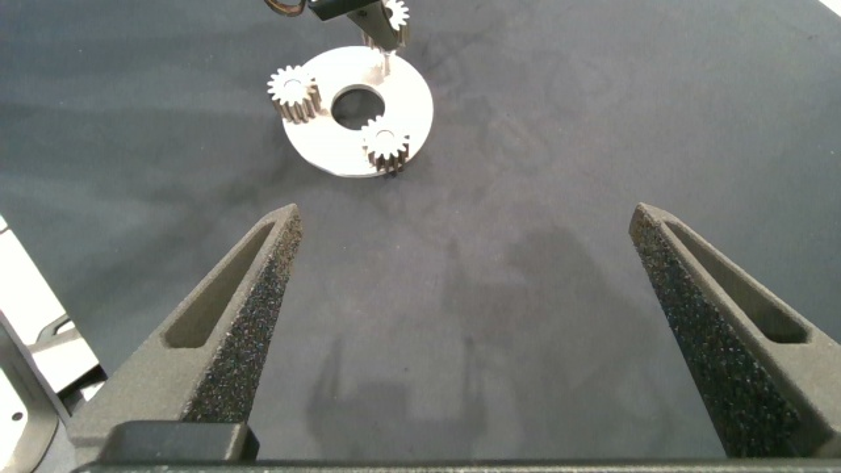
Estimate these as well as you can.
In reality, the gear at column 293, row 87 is 4.1 centimetres wide.
